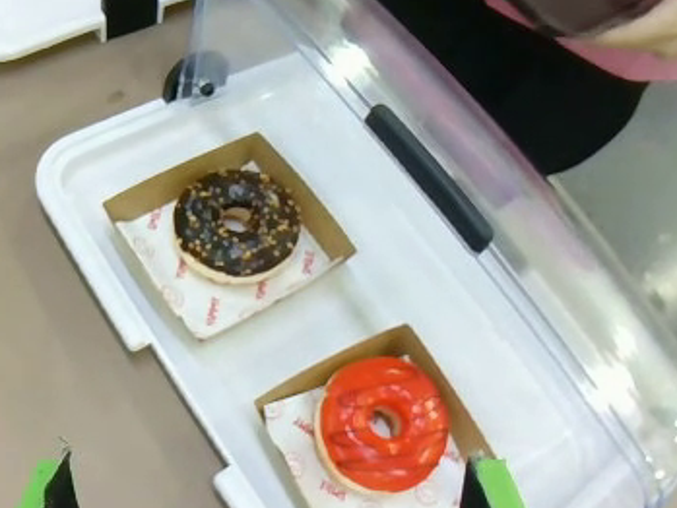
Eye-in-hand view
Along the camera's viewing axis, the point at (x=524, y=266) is 35 cm out.
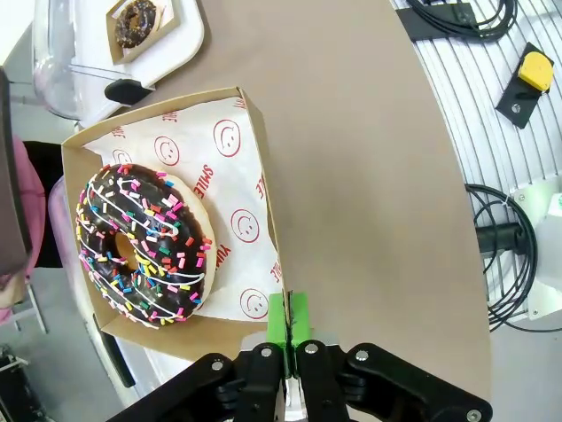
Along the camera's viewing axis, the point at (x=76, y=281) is 32 cm out.
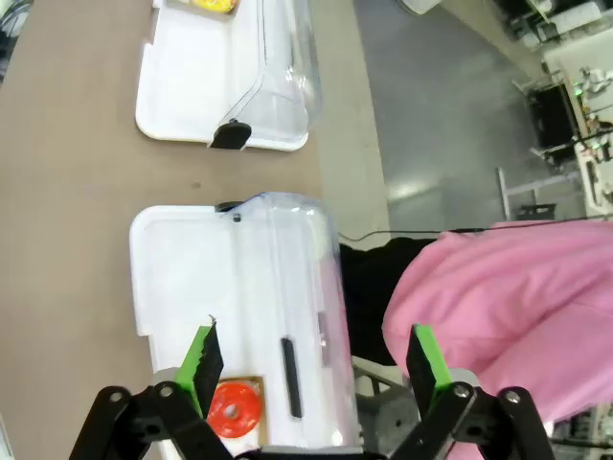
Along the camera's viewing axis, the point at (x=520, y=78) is 396 cm out.
